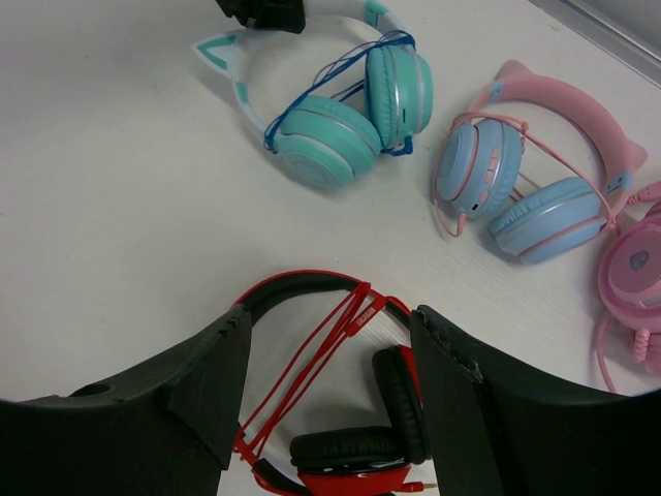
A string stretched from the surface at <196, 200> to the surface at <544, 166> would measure 35.0 cm.
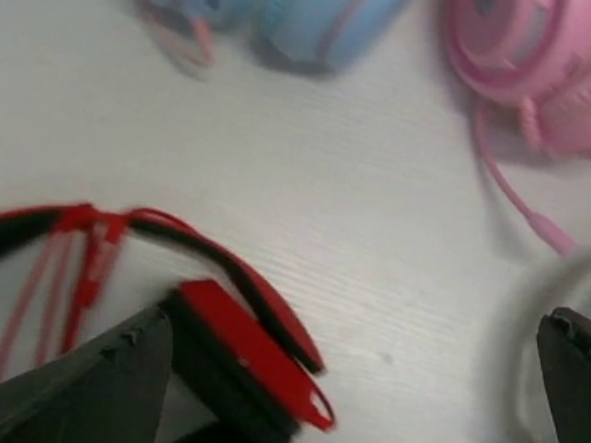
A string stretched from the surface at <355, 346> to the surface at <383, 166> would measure 10.1 cm.
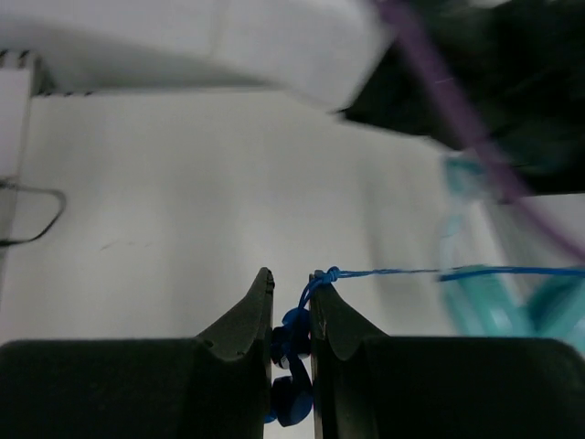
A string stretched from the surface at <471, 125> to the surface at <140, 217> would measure 44.5 cm.
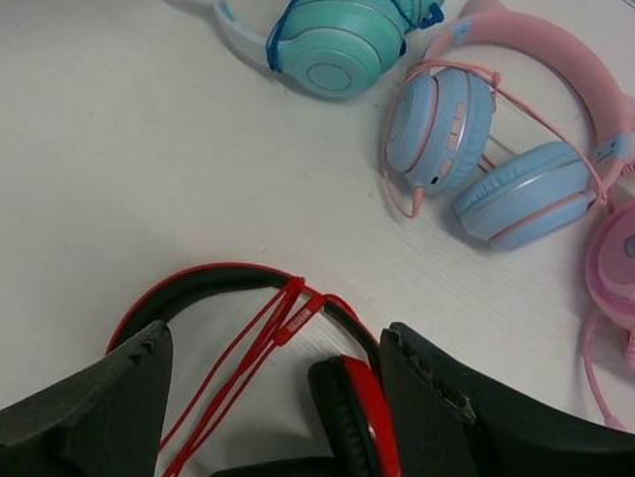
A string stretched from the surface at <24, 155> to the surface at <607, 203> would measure 44.7 cm.
